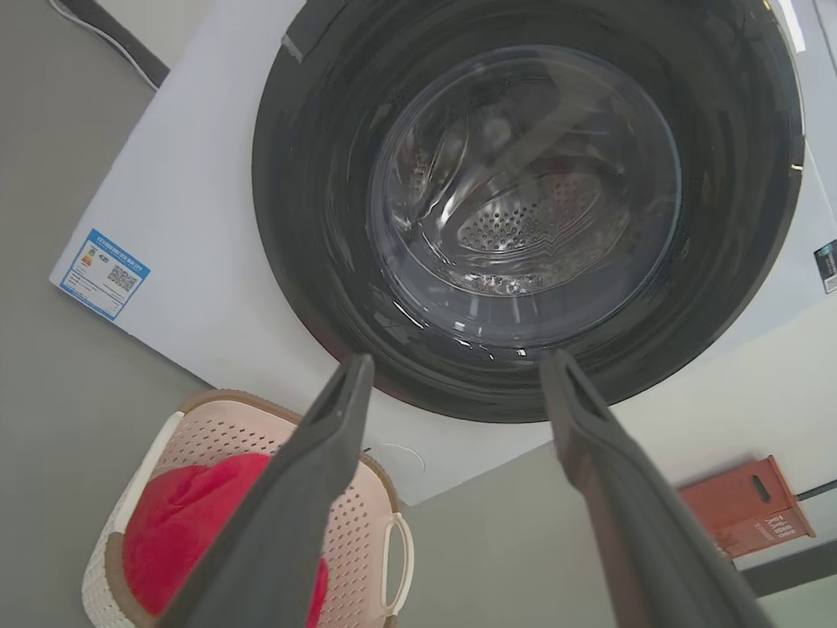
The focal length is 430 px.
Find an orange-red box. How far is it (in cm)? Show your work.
Pixel: (744, 504)
Opposite edges: (730, 471), (760, 548)
Apparent span = √((760 − 730)² + (548 − 471)²) = 83 px
Real span ≈ 25.5 cm
Depth = focal length × real span / apparent span = 430 × 25.5 / 83 = 132.1 cm
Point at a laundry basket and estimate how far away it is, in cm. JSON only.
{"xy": [228, 424], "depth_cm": 48.0}
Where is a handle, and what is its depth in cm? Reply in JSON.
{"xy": [403, 596], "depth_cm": 45.6}
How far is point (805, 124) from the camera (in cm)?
34.4
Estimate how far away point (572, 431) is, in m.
0.080
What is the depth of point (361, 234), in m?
0.430
